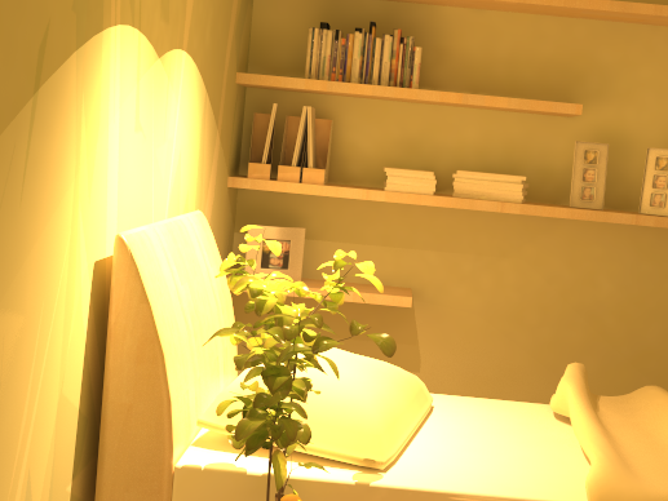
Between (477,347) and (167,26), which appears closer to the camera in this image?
(167,26)

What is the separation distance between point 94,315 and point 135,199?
0.40m

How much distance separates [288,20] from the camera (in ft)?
15.3

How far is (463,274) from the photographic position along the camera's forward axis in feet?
15.5

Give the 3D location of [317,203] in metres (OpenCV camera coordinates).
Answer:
(-0.07, -0.19, 4.73)

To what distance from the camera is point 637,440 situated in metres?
3.03

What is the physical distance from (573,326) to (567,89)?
972mm

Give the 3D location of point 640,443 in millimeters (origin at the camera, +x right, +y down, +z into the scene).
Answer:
(811, 512, 3007)

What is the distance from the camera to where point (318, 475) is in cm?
260

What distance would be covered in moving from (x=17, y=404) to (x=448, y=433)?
4.40 ft

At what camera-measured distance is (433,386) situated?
187 inches

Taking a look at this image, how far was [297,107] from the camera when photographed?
4695mm

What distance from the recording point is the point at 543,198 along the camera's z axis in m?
4.67

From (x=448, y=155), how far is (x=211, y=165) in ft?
3.67

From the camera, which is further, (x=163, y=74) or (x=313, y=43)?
(x=313, y=43)

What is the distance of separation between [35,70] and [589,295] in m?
3.13

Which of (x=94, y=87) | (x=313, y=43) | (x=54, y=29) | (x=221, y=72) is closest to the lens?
(x=54, y=29)

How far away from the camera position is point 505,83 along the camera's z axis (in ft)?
15.2

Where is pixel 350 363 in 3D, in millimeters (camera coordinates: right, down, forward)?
(46, 306, 3106)

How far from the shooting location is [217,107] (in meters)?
4.03

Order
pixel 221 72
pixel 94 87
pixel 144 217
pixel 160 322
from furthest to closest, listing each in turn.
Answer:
pixel 221 72, pixel 144 217, pixel 160 322, pixel 94 87

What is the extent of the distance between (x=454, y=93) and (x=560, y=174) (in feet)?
2.05

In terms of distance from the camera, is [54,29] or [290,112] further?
[290,112]
